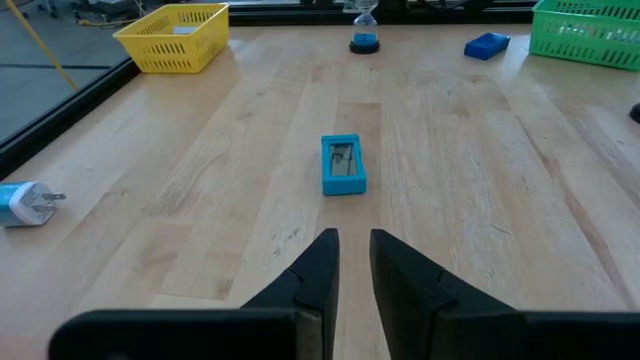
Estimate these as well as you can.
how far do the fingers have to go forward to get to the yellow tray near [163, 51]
36.5 cm
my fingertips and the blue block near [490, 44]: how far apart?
44.6 cm
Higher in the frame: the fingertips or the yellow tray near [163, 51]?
the yellow tray near [163, 51]
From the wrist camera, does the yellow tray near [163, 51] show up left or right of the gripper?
left
